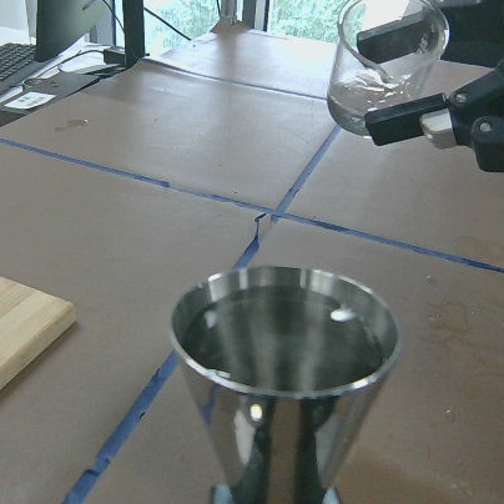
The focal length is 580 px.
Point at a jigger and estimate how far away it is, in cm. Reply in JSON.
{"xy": [286, 348], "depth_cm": 14.0}
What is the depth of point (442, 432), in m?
0.380
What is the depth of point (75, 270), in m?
0.509
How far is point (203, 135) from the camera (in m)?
0.793
